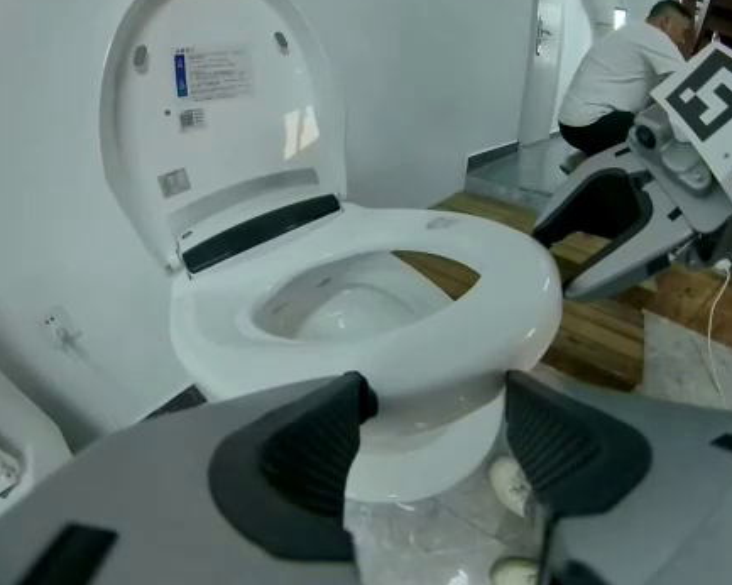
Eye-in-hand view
How far apart, point to point, are the lid near (227, 103) and point (550, 115)?
Answer:
about 269.7 cm
what depth is point (256, 141) at
Answer:
about 42.5 cm
What depth would a depth sensor at the camera report for point (294, 264)?
Answer:
about 41.9 cm
